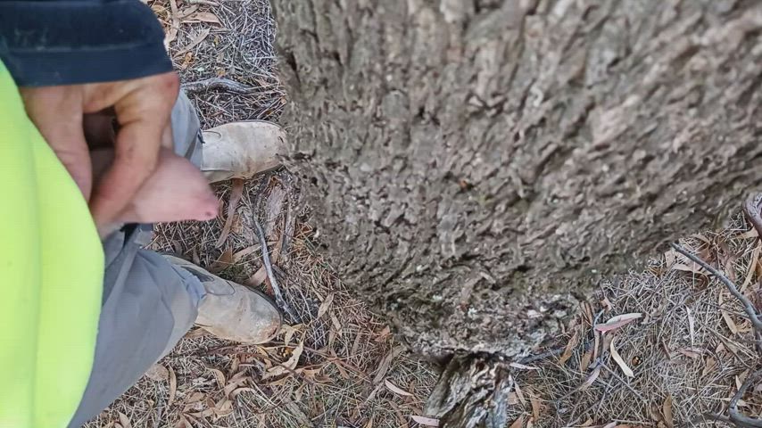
the surface at (636, 183) or the surface at (218, 96) in front:
the surface at (636, 183)
lens-to-dry stick at (266, 252) distance:
5 ft
the surface at (218, 96) → the dry stick at (266, 252) length:
1 ft
the surface at (636, 183) → the tan work boot at (233, 308) length:
3 ft
the tan work boot at (233, 308) observed depth:
5 ft
depth of the surface at (702, 283):
5 ft
